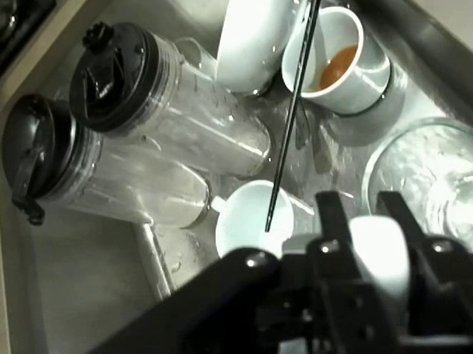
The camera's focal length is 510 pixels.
The distance from the camera to the white mug at x=347, y=97 comes out to 18.2 inches.
The white mug at x=347, y=97 measures 3.1 inches across.
